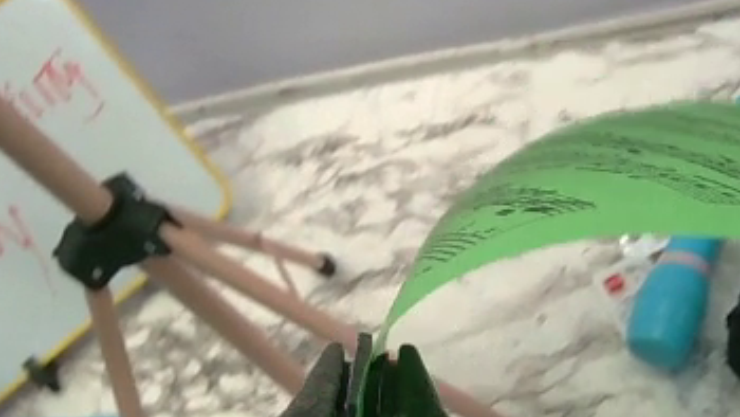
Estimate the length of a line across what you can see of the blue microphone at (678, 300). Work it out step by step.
Physical size ≈ 4.0 cm
Edges: (641, 290), (704, 307)
Size in the image = √((704 − 641)² + (307 − 290)²) = 65 px
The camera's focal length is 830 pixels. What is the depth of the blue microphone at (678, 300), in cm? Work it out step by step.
Distance = focal length × physical size ÷ size in the image = 830 × 4.0 ÷ 65 = 51.1 cm
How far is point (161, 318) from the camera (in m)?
0.784
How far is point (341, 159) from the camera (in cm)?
80.8
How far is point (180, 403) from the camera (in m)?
0.712
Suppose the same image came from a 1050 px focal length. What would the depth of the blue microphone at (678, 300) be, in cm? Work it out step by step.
Distance = focal length × physical size ÷ size in the image = 1050 × 4.0 ÷ 65 = 64.6 cm
